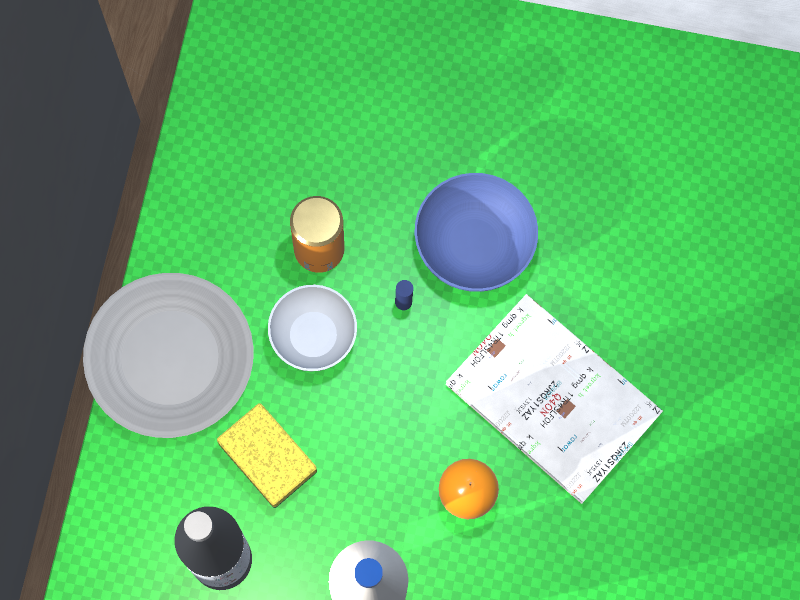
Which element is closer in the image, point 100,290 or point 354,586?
point 354,586

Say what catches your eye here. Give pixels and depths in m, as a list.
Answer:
- cylinder (404, 295): 2.132 m
- bottle (213, 548): 1.879 m

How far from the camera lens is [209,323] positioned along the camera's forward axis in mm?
2179

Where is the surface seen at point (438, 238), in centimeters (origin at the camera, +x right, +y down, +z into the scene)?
(5.0, -8.0, 221.3)

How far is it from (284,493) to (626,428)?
0.438 metres

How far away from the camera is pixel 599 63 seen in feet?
7.518

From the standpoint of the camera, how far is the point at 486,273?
7.226 feet

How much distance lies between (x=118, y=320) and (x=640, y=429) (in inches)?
26.73

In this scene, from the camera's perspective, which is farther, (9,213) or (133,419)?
(9,213)

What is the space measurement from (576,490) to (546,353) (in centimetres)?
17.9

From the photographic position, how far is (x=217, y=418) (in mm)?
2130

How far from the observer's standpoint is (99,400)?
2.134m

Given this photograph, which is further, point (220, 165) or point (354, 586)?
point (220, 165)

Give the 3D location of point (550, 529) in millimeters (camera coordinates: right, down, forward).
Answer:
(188, 287, 2122)

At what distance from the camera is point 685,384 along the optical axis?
2.174 metres

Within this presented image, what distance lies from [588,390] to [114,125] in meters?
1.140

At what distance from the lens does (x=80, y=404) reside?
2.988m

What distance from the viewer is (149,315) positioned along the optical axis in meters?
2.182
